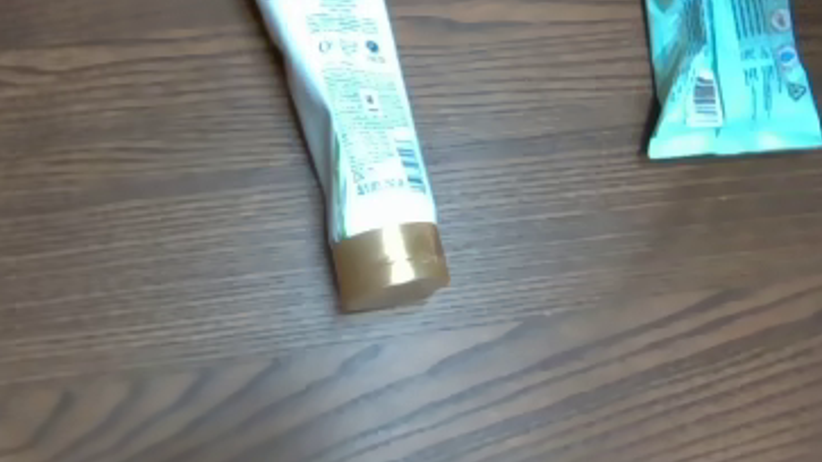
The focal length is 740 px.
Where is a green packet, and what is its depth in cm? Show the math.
Position in the image: (732, 87)
Edge pixels: (651, 39), (791, 23)
Span in pixels = sqrt((791 - 651)^2 + (39 - 23)^2) = 141 px
Physical span ≈ 7.0 cm
Depth = focal length * physical span / span in pixels = 740 * 7.0 / 141 = 36.7 cm
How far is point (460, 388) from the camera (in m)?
0.351
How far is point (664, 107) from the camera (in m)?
0.361
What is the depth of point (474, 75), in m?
0.366
